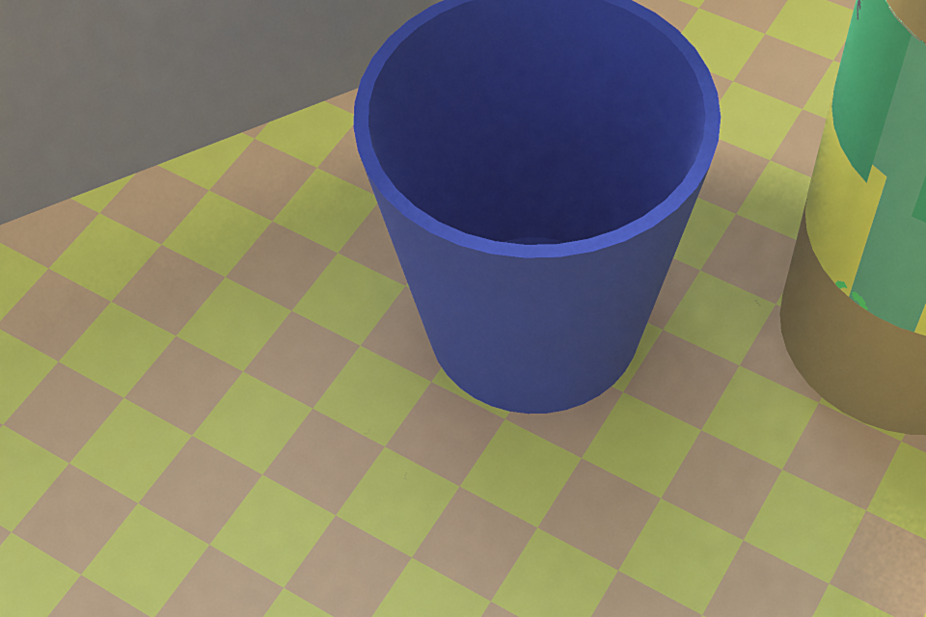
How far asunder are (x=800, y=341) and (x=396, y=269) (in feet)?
0.327

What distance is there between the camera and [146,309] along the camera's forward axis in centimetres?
36.8

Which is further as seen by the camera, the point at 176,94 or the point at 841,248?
the point at 176,94

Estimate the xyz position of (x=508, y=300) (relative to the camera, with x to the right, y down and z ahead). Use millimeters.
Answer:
(9, -2, 295)

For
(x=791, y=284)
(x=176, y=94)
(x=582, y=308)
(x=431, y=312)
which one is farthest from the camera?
(x=176, y=94)

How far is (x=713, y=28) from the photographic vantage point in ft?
1.360

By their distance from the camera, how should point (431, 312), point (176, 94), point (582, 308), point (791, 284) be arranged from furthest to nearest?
1. point (176, 94)
2. point (791, 284)
3. point (431, 312)
4. point (582, 308)

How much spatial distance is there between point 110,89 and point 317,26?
0.055 m

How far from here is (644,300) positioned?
1.036 ft

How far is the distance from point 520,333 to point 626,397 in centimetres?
5.1

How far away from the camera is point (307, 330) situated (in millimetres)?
363

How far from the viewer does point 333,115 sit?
40.2 centimetres

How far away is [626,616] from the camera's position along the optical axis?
319 millimetres

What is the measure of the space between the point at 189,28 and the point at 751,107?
14.8cm

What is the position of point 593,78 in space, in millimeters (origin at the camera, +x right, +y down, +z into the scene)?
(29, -51, 330)

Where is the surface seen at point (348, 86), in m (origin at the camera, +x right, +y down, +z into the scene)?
(-0.031, -0.060, 0.404)

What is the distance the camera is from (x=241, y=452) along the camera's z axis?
13.57 inches

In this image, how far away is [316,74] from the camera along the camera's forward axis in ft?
1.297

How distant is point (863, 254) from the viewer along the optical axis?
302mm

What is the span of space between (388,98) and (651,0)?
0.136 meters

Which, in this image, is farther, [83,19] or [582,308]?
[83,19]

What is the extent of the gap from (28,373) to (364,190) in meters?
0.095

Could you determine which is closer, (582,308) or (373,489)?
(582,308)
